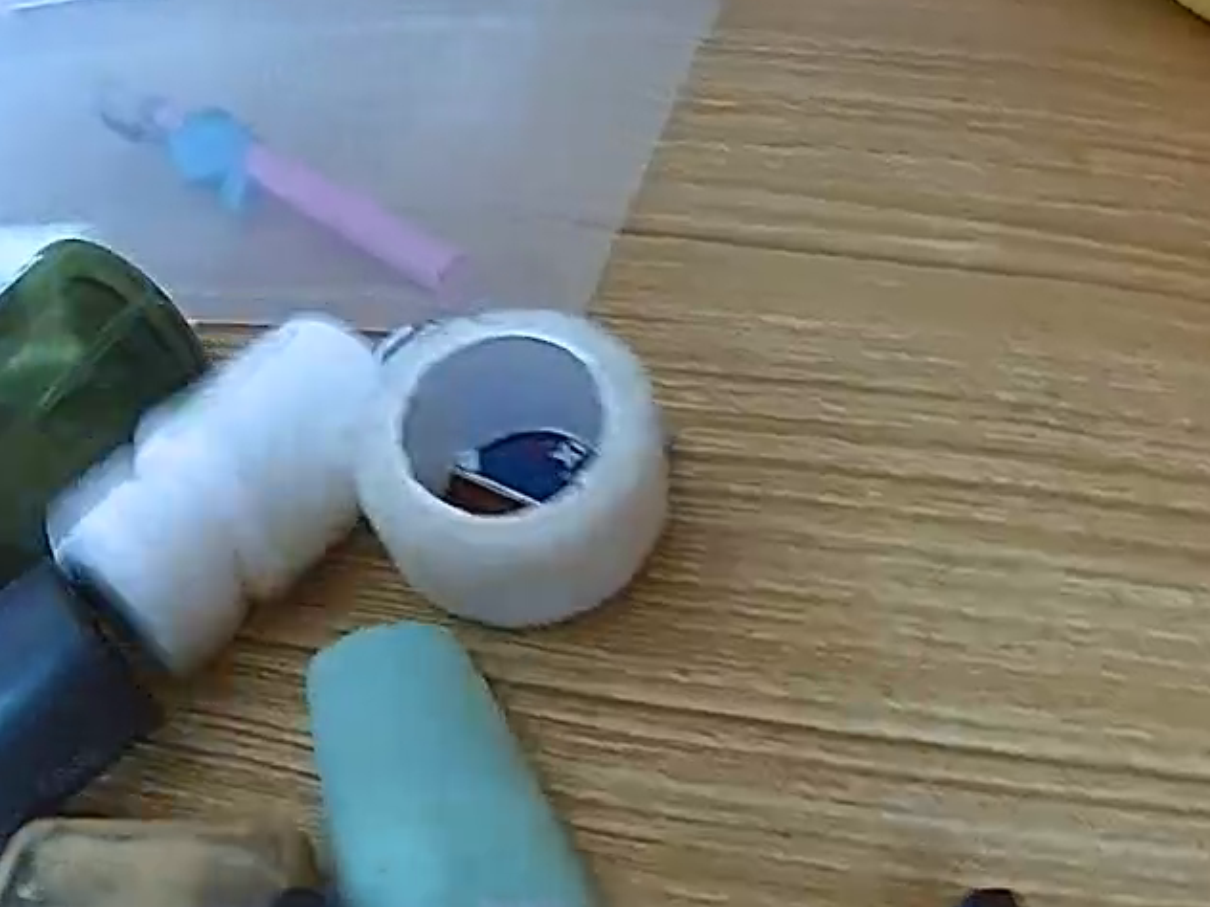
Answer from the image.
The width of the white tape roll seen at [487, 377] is 3.8 cm.
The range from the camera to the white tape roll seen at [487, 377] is 15.2 cm.
